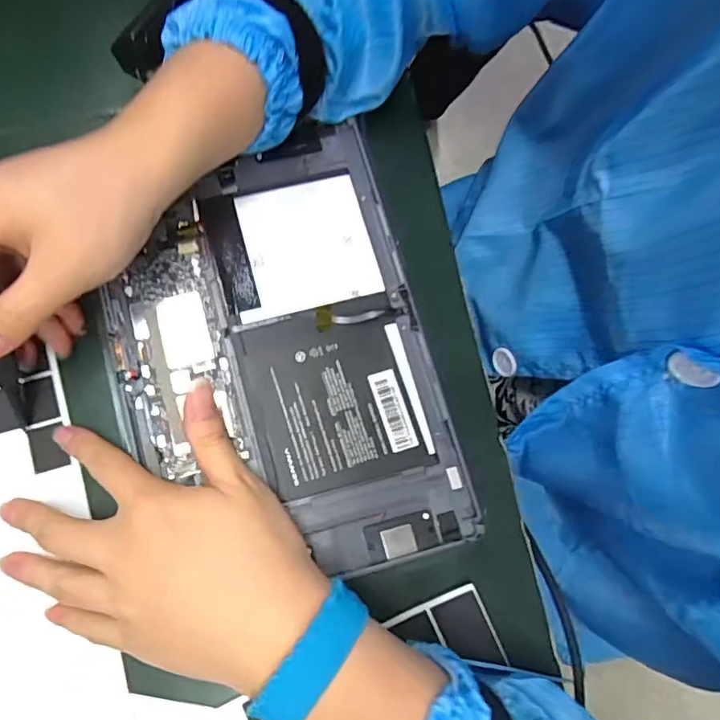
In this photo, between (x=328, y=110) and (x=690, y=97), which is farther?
(x=328, y=110)

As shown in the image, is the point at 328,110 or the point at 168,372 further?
the point at 328,110

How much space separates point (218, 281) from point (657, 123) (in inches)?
8.59

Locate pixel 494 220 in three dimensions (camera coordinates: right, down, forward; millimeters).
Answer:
(87, -95, 379)

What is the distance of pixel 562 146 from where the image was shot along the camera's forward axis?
1.071 feet

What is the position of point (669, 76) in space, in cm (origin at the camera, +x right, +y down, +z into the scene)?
(12.6, -11.8, 24.4)

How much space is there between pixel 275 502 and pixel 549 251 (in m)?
0.221

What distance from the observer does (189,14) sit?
0.253 m

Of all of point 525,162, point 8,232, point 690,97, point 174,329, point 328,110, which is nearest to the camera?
point 8,232

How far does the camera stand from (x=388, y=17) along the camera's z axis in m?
0.282

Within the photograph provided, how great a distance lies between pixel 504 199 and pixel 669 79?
0.462 feet

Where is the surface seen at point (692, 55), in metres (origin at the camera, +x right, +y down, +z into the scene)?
(0.128, -0.120, 0.232)

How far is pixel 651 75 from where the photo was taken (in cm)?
25.2

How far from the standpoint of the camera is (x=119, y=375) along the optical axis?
0.262 metres

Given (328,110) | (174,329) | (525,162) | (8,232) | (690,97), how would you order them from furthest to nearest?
(525,162), (328,110), (174,329), (690,97), (8,232)

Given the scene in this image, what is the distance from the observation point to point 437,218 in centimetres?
34.9

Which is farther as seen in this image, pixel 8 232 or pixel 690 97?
pixel 690 97

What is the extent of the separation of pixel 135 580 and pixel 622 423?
9.30 inches

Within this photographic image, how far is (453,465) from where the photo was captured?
0.294 m

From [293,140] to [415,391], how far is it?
6.45 inches

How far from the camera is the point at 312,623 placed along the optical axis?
0.668ft

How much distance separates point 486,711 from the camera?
0.211 meters
